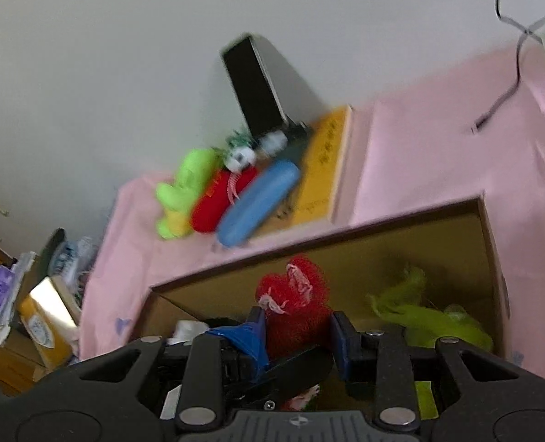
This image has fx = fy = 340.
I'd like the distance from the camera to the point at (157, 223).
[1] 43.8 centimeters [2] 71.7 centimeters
2
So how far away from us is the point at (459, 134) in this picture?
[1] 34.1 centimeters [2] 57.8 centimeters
1
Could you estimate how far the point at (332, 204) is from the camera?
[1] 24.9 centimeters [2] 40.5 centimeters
2
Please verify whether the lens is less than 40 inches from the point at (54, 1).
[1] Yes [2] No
1
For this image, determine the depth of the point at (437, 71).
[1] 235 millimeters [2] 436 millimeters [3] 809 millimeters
2
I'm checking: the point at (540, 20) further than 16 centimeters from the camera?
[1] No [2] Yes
2
